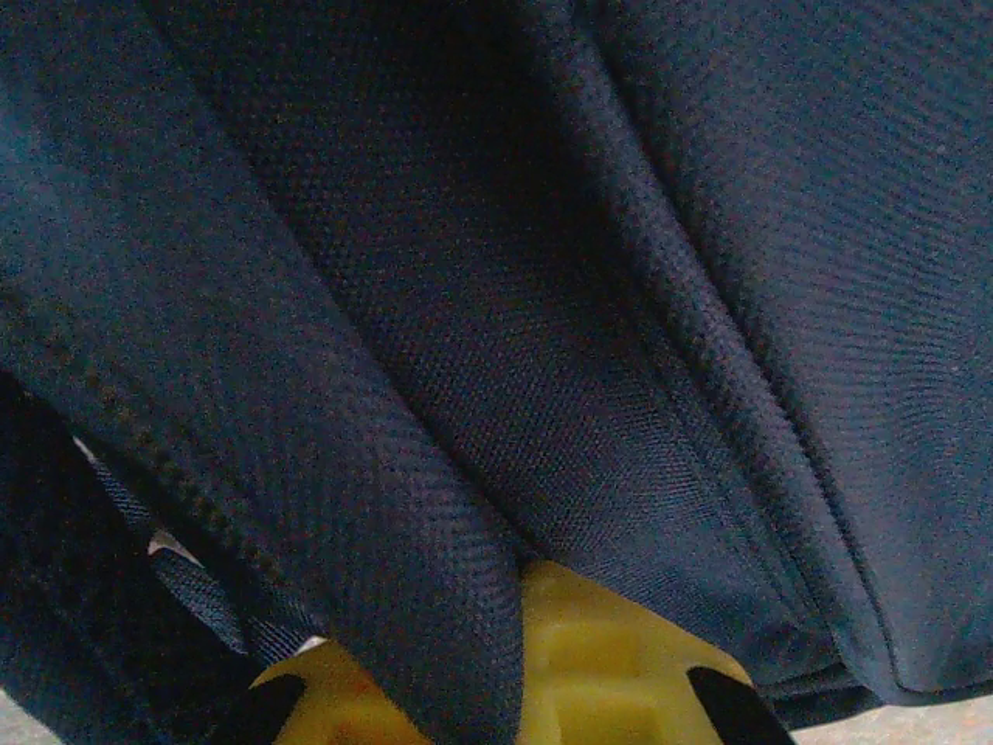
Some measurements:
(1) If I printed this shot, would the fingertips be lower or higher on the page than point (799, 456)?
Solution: Lower
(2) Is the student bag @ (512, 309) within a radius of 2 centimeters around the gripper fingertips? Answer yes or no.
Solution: No
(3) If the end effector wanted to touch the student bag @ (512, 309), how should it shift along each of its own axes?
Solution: 0.2 centimeters right, 4.5 centimeters up, 0.6 centimeters forward
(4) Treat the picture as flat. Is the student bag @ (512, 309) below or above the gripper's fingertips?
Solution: Above
